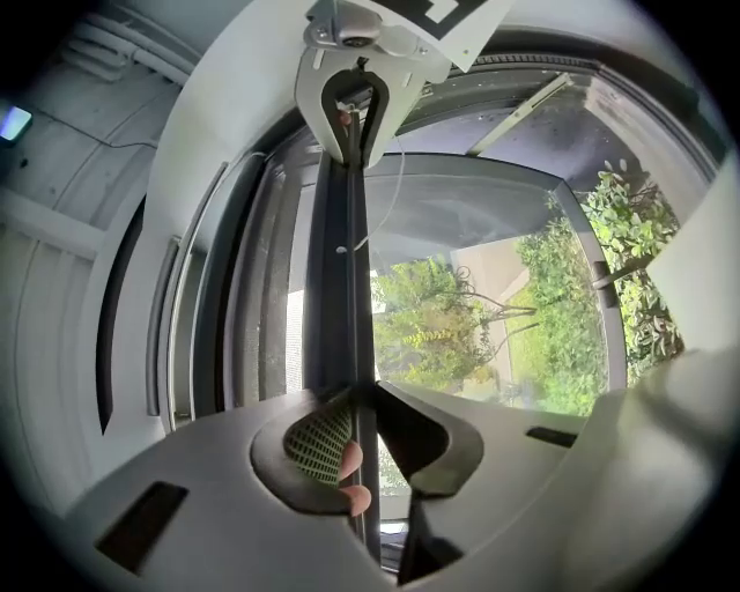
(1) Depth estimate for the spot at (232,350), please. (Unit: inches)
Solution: 7.7 in
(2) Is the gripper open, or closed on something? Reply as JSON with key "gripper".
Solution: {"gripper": "closed on something"}
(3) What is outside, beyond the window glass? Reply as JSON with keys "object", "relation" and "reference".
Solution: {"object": "green plants", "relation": "outside", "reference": "window"}
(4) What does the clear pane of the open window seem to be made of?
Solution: It seems to be made of glass.
